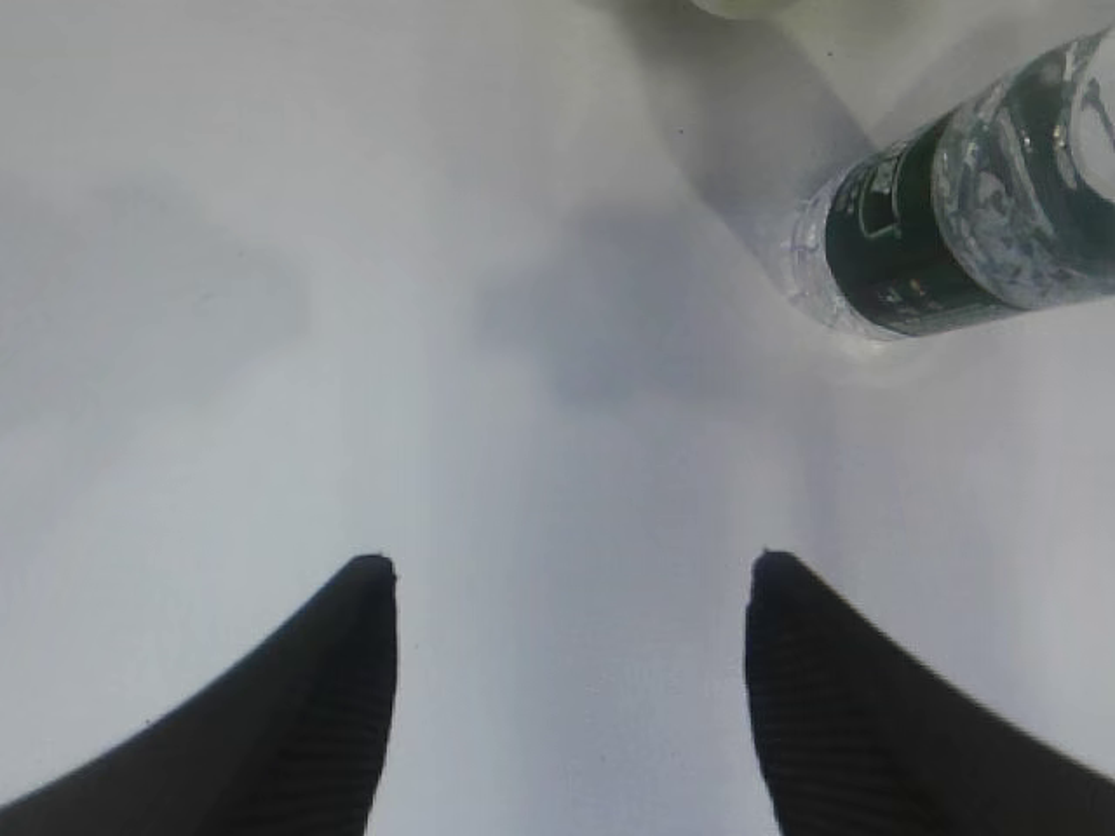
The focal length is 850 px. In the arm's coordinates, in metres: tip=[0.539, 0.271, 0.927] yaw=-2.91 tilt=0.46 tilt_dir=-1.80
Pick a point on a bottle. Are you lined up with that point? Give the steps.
Bottle: pixel (981, 218)
Going straight down, the gripper lands at: (469, 513)
Gap right in the picture ≈ 0.104 m
Gap up in the picture ≈ 0.073 m
Picture right, in the arm's axes = (cos(yaw), sin(yaw)) = (cos(-2.91), sin(-2.91)) = (-0.973, -0.230)
Picture up, in the arm's axes = (-sin(yaw), cos(yaw)) = (0.230, -0.973)
Move = gap right * picture right + gap up * picture up = 0.104 * (-0.973, -0.230) + 0.073 * (0.230, -0.973) = (-0.084, -0.095) m
New position = tip + move = (0.539, 0.271) + (-0.084, -0.095) = (0.455, 0.176) m
Distance to move = sqrt((-0.084)^2 + (-0.095)^2) = 0.127 m
Lined up (within 0.02 m)? 0.127 >= 0.02, so no
